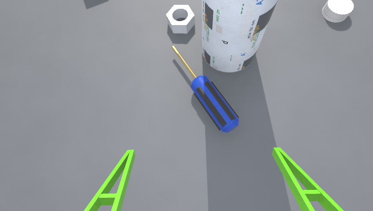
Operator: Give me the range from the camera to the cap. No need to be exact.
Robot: 22 cm
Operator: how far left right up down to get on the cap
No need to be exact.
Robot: right 14 cm and up 5 cm
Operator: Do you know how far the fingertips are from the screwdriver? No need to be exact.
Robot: 8 cm
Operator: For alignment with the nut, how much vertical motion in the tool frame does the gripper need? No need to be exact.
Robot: up 5 cm
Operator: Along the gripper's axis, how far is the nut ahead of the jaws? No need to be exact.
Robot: 17 cm
